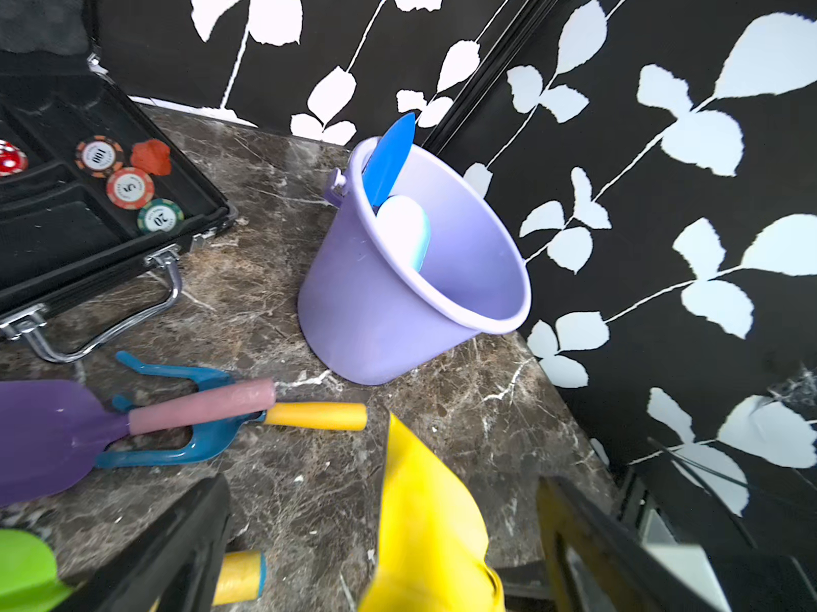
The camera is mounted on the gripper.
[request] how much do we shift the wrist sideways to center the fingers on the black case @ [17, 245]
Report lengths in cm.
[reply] Roughly 28.1 centimeters left for the black case @ [17, 245].
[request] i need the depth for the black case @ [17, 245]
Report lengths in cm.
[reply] It's roughly 26.5 centimeters from the lens.
